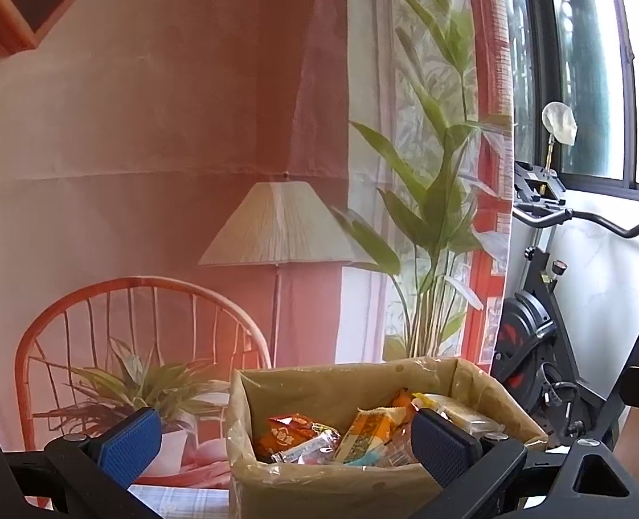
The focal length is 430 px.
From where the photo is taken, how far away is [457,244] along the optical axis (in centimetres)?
73.4

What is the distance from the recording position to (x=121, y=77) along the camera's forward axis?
0.471 meters

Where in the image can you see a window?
[606,70]

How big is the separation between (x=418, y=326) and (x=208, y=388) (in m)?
0.370

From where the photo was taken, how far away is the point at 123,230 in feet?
1.666

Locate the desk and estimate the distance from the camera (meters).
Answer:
[179, 503], 0.492 meters

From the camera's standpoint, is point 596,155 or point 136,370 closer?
point 136,370

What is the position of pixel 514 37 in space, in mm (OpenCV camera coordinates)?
(986, -1132, 1761)

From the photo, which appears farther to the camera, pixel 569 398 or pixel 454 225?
pixel 569 398

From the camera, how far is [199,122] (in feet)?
1.721

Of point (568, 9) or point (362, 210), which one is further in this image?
point (568, 9)

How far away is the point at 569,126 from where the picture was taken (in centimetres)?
155.1

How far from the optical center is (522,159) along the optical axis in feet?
6.116

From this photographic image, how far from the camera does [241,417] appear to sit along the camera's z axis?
368 millimetres

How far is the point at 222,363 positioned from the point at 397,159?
16.31 inches

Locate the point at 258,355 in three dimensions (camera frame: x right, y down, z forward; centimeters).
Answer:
(-9.1, 14.3, 62.0)

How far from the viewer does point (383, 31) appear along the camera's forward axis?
61.0cm

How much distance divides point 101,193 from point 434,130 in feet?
1.717

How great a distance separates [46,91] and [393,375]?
1.858 feet
